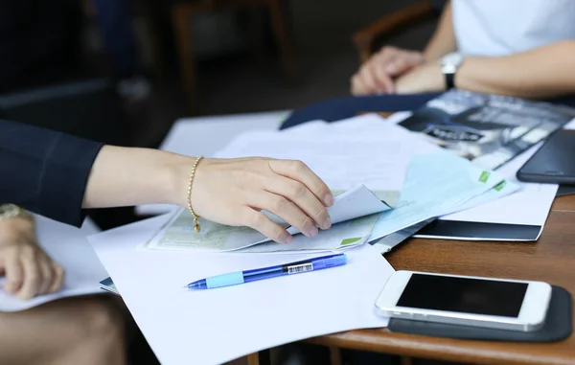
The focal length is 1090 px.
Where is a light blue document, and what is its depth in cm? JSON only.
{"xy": [441, 191], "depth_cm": 105.9}
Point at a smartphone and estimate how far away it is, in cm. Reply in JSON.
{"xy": [466, 300], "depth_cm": 87.2}
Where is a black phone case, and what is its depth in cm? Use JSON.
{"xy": [546, 333], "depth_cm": 83.1}
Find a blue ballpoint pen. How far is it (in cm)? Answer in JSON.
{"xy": [269, 271], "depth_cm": 95.7}
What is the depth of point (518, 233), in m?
0.975
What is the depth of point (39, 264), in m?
1.110
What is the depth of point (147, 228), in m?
1.094
